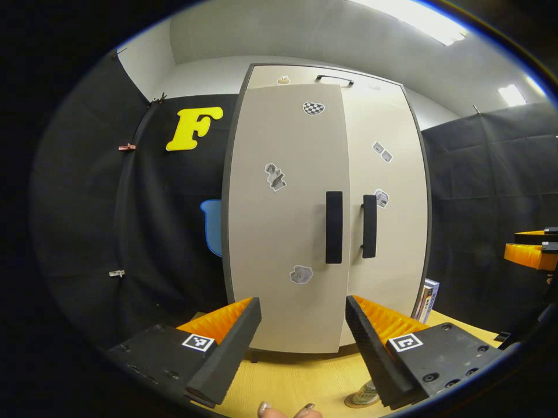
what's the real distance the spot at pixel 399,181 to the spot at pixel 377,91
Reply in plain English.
The real-world distance between the spot at pixel 399,181 and the spot at pixel 377,91 is approximately 0.354 meters.

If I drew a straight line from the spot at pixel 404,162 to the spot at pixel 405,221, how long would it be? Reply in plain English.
Going straight from the spot at pixel 404,162 to the spot at pixel 405,221 covers 0.181 meters.

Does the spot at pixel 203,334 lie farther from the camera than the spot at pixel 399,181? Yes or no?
No.

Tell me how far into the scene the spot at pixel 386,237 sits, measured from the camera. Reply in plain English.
From the lens, the spot at pixel 386,237 is about 0.386 meters away.

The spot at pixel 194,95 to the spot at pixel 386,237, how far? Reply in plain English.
The distance of the spot at pixel 194,95 from the spot at pixel 386,237 is about 1.318 meters.

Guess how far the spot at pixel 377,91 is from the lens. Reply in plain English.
The z-distance from the camera to the spot at pixel 377,91 is 0.419 meters.

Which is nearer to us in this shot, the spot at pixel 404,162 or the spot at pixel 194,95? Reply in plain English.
Looking at the spot at pixel 404,162 and the spot at pixel 194,95, what sits nearer the lens is the spot at pixel 404,162.

